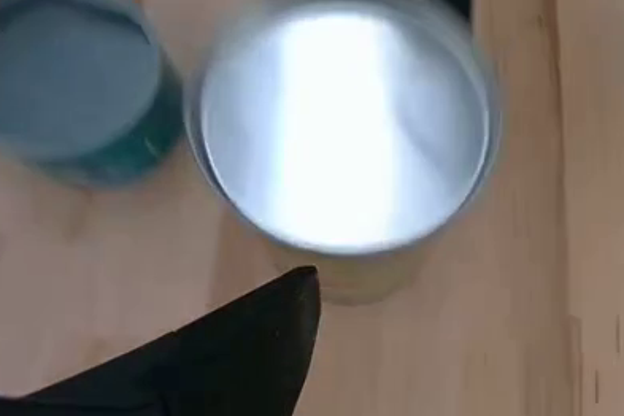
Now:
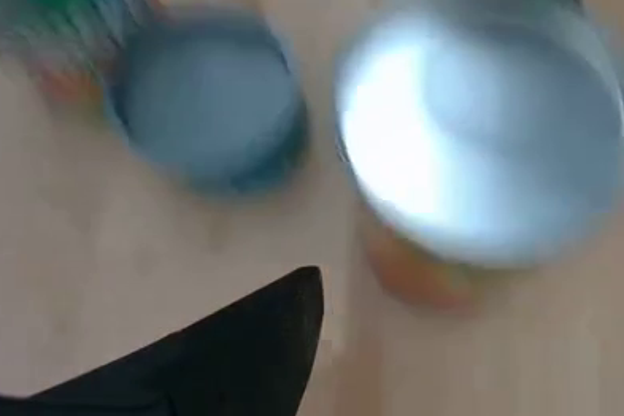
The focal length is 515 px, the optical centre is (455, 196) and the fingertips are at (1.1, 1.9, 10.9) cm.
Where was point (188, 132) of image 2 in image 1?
[38, 116]
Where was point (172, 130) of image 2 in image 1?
[21, 114]
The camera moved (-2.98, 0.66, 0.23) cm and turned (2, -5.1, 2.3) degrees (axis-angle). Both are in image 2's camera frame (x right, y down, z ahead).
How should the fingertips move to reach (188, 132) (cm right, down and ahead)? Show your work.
Match in image 1: (38, 116)
Lens distortion: small
Without the rotation = (38, 116) rotated by (-2, 5.1, -2.3) degrees = (108, 154)
Disparity in x = 108 - 188 = -80 px
Pixels from centre = 108 - 455 = -347 px
Depth = (focal length · move right - pixels from centre · move ahead) / disparity = (515 · (-2.98) - (-347) · 0.23) / (-80) = (-1534.7 - (-79.81)) / (-80) = -1454.89 / (-80) = 18.2 cm
Right of the camera = (x - centre x) · depth / focal length = (188 - 455) · 18.2 / 515 = -9.4 cm
Down from the camera = (y - centre y) · depth / focal length = (132 - 196) · 18.2 / 515 = -2.3 cm
Offset = (right, down, depth) - fingertips = (-9.4, -2.3, 18.2) - (1.1, 1.9, 10.9) = (-10.5, -4.2, 7.3) cm
Between the fingers? no
